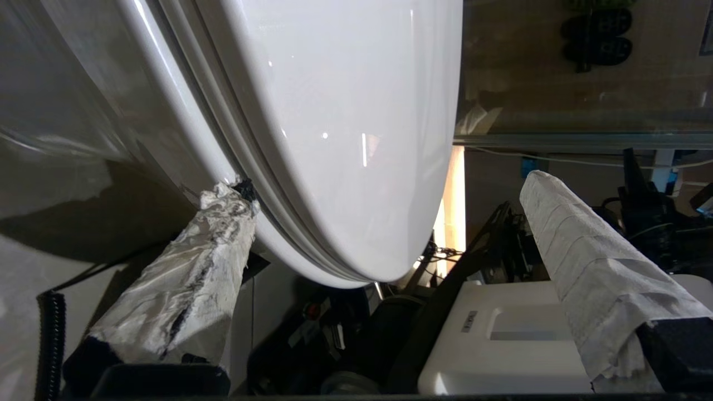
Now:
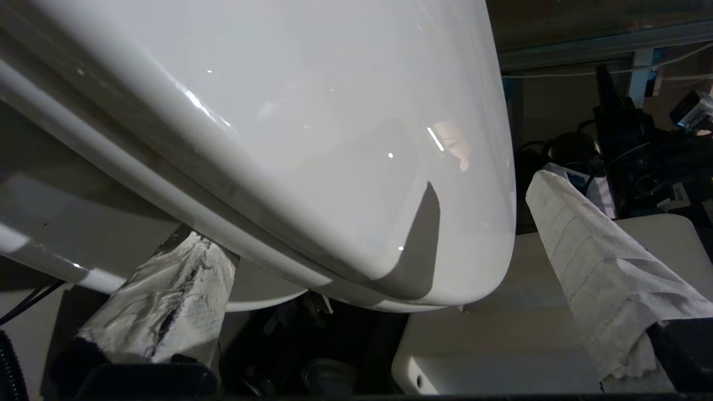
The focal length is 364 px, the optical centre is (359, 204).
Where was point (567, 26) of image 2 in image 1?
[594, 120]
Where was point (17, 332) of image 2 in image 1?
[70, 299]
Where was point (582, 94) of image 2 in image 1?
[605, 182]
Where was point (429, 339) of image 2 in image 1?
[457, 360]
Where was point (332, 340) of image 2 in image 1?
[356, 356]
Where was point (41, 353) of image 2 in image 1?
[82, 325]
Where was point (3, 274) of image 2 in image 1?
[77, 243]
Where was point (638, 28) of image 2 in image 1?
[660, 131]
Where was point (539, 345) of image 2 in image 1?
[563, 374]
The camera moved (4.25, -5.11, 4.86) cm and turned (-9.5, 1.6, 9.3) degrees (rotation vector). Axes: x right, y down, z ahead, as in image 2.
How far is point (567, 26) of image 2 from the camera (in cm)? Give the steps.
Match in image 1: (594, 120)
Lens distortion: small
Corrected for the turn = (594, 120) rotated by (9.5, -1.6, -9.3) degrees = (572, 17)
Disparity in y = 17 - 26 = -9 px, too small to triangulate
Depth ≈ 104.8 cm
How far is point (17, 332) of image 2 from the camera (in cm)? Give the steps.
Match in image 1: (70, 299)
Lens distortion: small
Corrected for the turn = (70, 299) rotated by (9.5, -1.6, -9.3) degrees = (79, 283)
Disparity in x = 79 - 17 = 62 px
Pixels from centre = 79 - 359 = -280 px
Depth = (focal length · move right - pixels from centre · move ahead) / disparity = (364 · 4.25 - (-280) · 4.86) / 62 = (1547 - (-1360.8)) / 62 = 2907.8 / 62 = 46.9 cm
